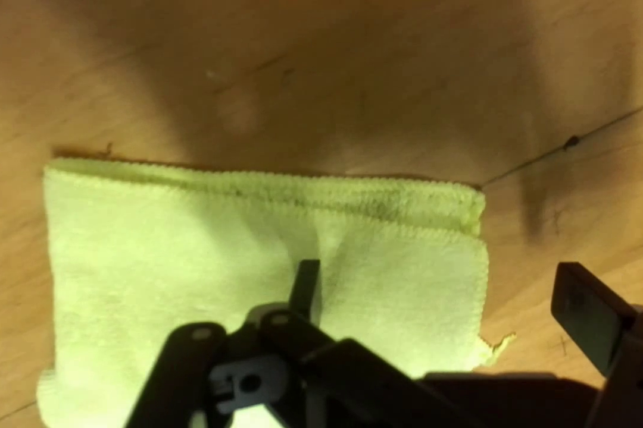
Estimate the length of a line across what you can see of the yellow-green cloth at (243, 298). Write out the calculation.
True size ~ 16.7 cm
Edge pixels: (54, 293), (481, 306)
Size in pixels = sqrt((481 - 54)**2 + (306 - 293)**2) = 427 px
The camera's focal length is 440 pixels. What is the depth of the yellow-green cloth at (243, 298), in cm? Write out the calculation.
Depth = focal length * true size / size in pixels = 440 * 16.7 / 427 = 17.2 cm
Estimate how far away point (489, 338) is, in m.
0.218
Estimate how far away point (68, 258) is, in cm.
16.2
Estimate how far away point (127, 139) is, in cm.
14.5
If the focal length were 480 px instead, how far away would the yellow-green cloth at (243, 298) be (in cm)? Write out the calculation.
Depth = focal length * true size / size in pixels = 480 * 16.7 / 427 = 18.8 cm
